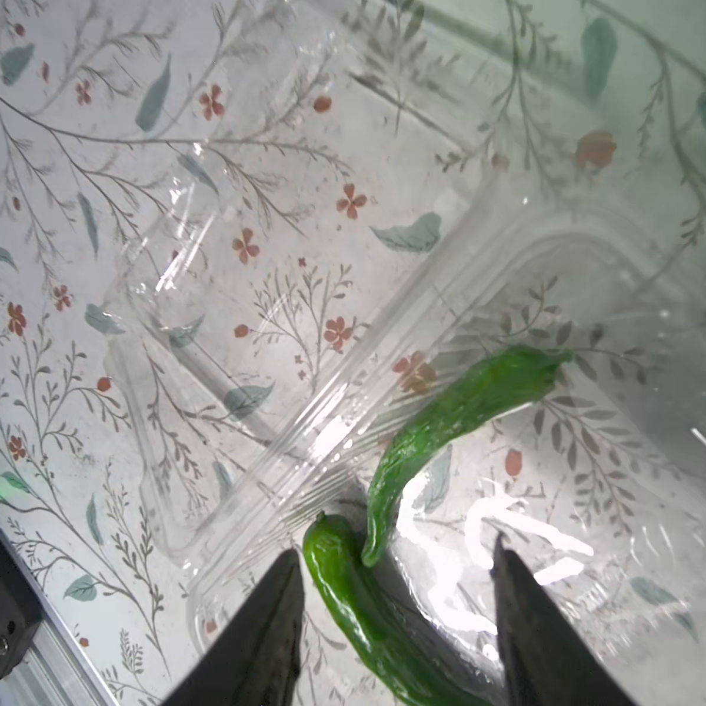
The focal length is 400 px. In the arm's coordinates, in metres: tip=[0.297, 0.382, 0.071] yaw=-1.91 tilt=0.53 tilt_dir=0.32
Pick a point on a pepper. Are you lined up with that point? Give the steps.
Pepper: at (511, 378)
Spot straight below the gripper: (457, 480)
Error right in the image: about 0.021 m
Error up in the image: about 0.040 m
Image right, in the arm's axes = (cos(yaw), sin(yaw)) = (cos(-1.91), sin(-1.91)) = (-0.333, -0.943)
Image up, in the arm's axes = (-sin(yaw), cos(yaw)) = (0.943, -0.333)
Move = error right * image right + error up * image up = 0.021 * (-0.333, -0.943) + 0.040 * (0.943, -0.333) = (0.031, -0.033) m
Goal = tip + move = (0.297, 0.382) + (0.031, -0.033) = (0.328, 0.349) m
Length of the move = sqrt(0.031^2 + (-0.033)^2) = 0.045 m
Lined up (within 0.02 m)? 0.045 >= 0.02, so no
